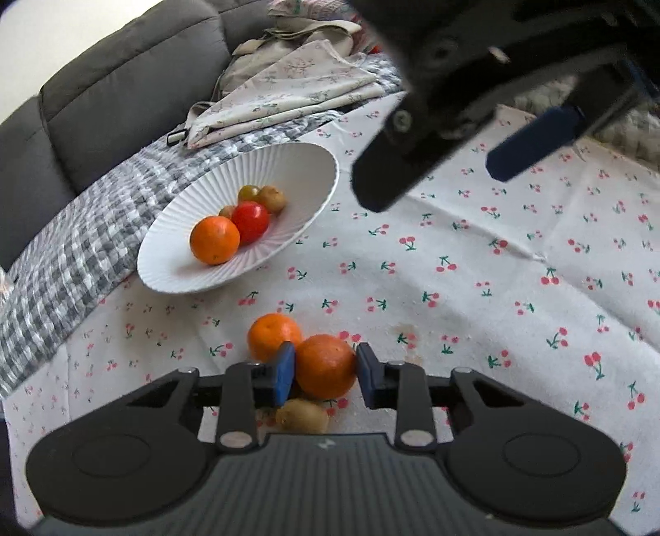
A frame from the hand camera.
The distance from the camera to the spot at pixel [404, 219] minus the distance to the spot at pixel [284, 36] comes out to -30.2 centimetres.
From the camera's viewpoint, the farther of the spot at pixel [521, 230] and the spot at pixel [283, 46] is the spot at pixel [283, 46].
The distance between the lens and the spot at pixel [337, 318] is 20.4 centimetres.
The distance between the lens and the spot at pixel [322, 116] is 37.4 centimetres.
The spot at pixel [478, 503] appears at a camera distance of 3.9 centimetres.
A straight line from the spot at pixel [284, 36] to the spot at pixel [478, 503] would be 79.8 centimetres long.
